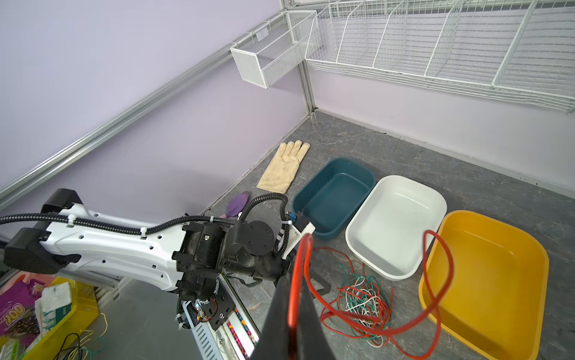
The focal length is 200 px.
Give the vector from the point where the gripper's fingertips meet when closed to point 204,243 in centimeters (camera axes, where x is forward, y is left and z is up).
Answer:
(23.8, 14.0, -5.9)

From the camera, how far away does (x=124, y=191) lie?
619 mm

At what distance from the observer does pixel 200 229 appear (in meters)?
0.347

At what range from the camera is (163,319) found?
573 millimetres

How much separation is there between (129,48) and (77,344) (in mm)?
790

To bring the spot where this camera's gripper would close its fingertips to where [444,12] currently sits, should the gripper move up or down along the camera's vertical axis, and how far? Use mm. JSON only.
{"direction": "up", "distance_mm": 389}

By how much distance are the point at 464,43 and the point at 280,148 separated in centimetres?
62.3

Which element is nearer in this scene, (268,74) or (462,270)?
(462,270)

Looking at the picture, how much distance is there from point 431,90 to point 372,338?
0.622 m

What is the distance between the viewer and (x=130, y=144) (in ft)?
1.914

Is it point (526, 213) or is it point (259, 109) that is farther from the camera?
point (259, 109)

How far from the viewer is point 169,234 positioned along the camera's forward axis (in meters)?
0.334

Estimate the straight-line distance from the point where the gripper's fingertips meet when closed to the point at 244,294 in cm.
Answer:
54.3

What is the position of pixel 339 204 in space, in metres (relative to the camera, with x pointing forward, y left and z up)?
(0.627, -0.153, -0.092)

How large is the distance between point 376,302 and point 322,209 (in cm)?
26.1

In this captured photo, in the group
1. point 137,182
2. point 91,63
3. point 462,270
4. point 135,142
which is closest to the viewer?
point 462,270

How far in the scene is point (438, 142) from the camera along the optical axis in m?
0.660

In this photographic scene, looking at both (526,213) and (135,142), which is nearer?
(526,213)

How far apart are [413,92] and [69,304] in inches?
46.34

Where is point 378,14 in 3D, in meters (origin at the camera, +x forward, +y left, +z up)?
(0.544, -0.237, 0.399)

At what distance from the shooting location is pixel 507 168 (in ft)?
1.820

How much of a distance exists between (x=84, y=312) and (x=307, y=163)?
0.820 meters

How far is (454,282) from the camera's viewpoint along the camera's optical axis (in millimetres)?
435

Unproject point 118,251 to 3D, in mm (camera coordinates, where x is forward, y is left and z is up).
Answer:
(303, 260, -111)

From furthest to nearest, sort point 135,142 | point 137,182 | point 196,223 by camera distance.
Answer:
point 137,182
point 135,142
point 196,223

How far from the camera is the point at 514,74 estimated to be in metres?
0.435

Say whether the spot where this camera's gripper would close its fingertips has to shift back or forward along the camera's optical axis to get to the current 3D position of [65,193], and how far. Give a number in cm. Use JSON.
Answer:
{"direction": "forward", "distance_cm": 22.6}
